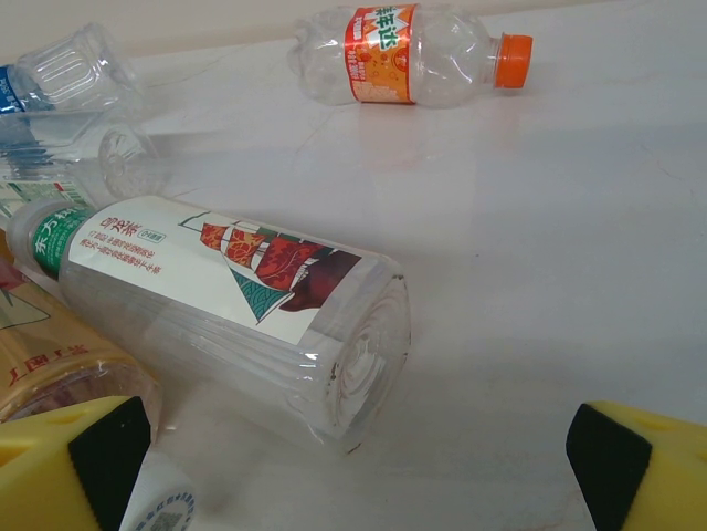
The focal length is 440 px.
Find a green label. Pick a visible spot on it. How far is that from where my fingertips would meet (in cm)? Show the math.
Where the fingertips would meet: pixel (357, 420), depth: about 9.4 cm
Green label: pixel (57, 227), depth: about 19.6 cm
Ahead = object depth - fingertip depth = 19.6 - 9.4 = 10.2 cm
Right of the fingertips: about -13.5 cm
Down from the fingertips: about -5.1 cm
Straight-line distance = sqrt(ahead^2 + right^2 + down^2) = sqrt(10.2^2 + (-13.5)^2 + (-5.1)^2) = 17.7 cm
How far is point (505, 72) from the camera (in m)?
0.263
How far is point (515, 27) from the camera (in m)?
0.351
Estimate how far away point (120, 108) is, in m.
0.324
